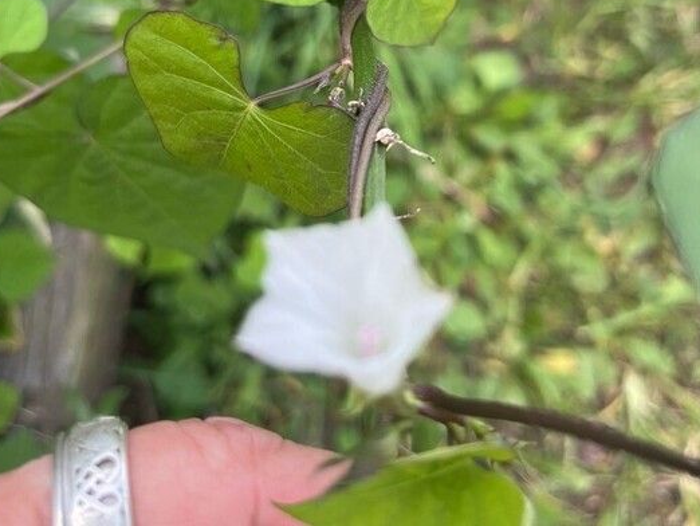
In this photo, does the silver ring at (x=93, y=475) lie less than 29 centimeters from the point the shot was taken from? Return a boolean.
True
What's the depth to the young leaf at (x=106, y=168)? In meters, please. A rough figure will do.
0.19 meters
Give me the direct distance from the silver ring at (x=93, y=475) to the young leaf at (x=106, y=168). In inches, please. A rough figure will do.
2 inches
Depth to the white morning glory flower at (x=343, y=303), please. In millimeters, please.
129 millimeters
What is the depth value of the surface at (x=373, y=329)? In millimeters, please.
129 millimeters
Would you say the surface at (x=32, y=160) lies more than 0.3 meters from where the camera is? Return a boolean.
False
